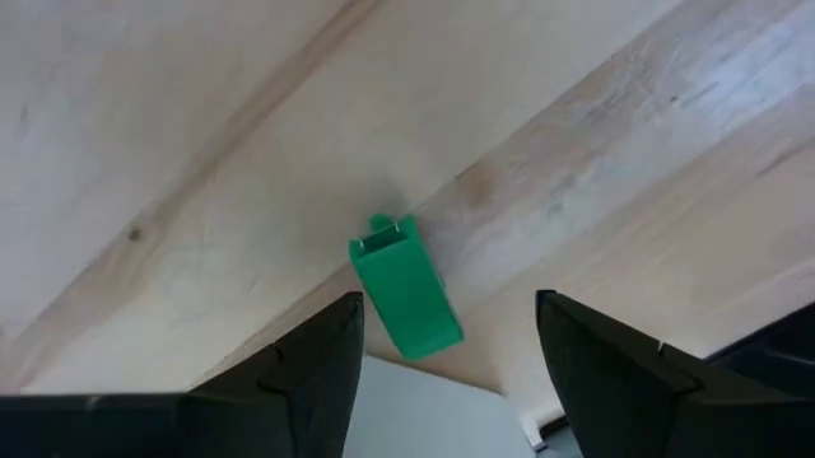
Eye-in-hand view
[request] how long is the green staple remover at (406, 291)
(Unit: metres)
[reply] 0.042 m.
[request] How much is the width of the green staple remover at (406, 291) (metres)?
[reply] 0.018 m.
